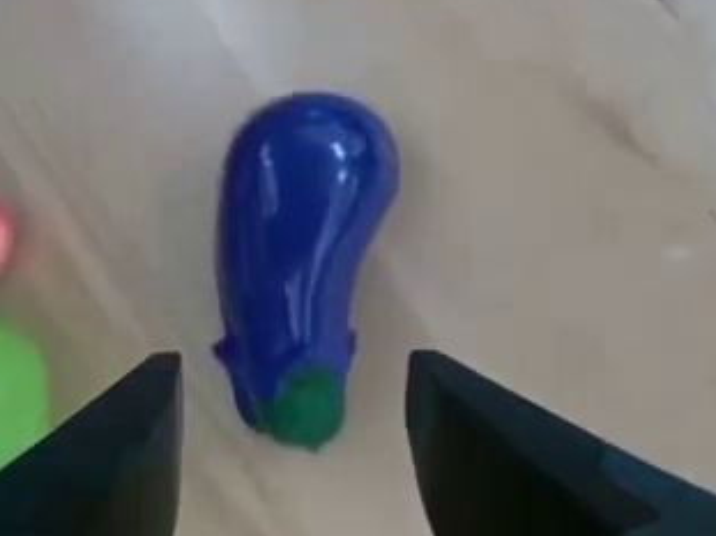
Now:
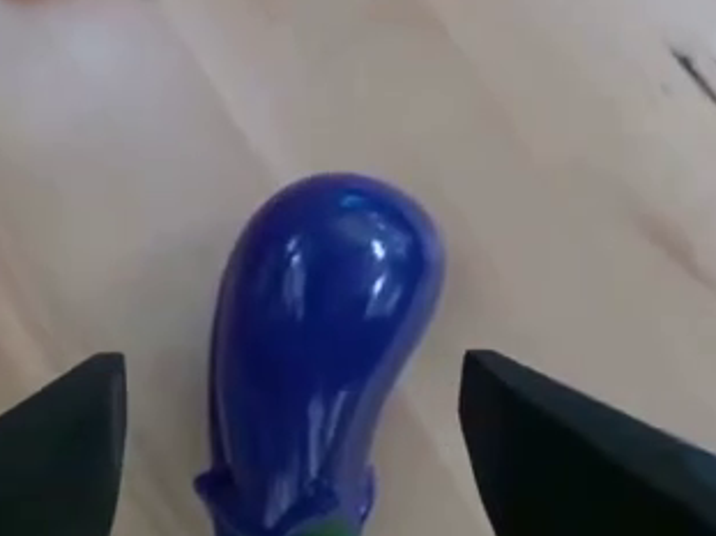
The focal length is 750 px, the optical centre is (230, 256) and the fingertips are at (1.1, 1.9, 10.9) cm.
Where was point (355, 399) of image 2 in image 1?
[327, 270]
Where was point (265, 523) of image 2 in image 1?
[265, 375]
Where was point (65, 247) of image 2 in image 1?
[108, 171]
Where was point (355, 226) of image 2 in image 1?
[317, 133]
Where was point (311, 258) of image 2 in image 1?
[281, 161]
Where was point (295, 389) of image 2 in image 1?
[277, 266]
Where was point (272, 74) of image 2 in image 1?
[262, 12]
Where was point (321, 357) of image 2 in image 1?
[296, 239]
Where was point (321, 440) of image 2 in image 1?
[301, 306]
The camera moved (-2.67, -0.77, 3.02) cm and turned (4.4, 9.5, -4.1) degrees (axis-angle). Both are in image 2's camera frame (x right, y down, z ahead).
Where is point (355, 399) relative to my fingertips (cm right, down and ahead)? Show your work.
Match in image 1: (327, 270)
Lens distortion: small
Corrected for the turn = (327, 270) rotated by (-4.4, -9.5, 4.1) degrees = (199, 330)
Disparity in x = 199 - 355 = -156 px
Pixels from centre = 199 - 230 = -31 px
Depth = (focal length * move right - pixels from centre * move ahead) / disparity = (750 * (-2.67) - (-31) * 3.02) / (-156) = (-2002.5 - (-93.62)) / (-156) = -1908.88 / (-156) = 12.2 cm
Right of the camera = (x - centre x) * depth / focal length = (355 - 230) * 12.2 / 750 = 2.0 cm
Down from the camera = (y - centre y) * depth / focal length = (399 - 256) * 12.2 / 750 = 2.3 cm
From the fingertips = (right, down, depth) - fingertips = (2.0, 2.3, 12.2) - (1.1, 1.9, 10.9) = (0.9, 0.4, 1.3) cm
If I closed now, would that point be between the fingertips? maybe
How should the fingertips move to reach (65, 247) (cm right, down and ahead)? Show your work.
Match in image 1: (108, 171)
Lens distortion: small
Corrected for the turn = (108, 171) rotated by (-4.4, -9.5, 4.1) degrees = (-18, 213)
Disparity in x = -18 - 65 = -83 px
Pixels from centre = -18 - 230 = -248 px
Depth = (focal length * move right - pixels from centre * move ahead) / disparity = (750 * (-2.67) - (-248) * 3.02) / (-83) = (-2002.5 - (-748.96)) / (-83) = -1253.54 / (-83) = 15.1 cm
Right of the camera = (x - centre x) * depth / focal length = (65 - 230) * 15.1 / 750 = -3.3 cm
Down from the camera = (y - centre y) * depth / focal length = (247 - 256) * 15.1 / 750 = -0.2 cm
From the fingertips = (right, down, depth) - fingertips = (-3.3, -0.2, 15.1) - (1.1, 1.9, 10.9) = (-4.4, -2.1, 4.2) cm
If I closed now, would that point be between the fingertips? no
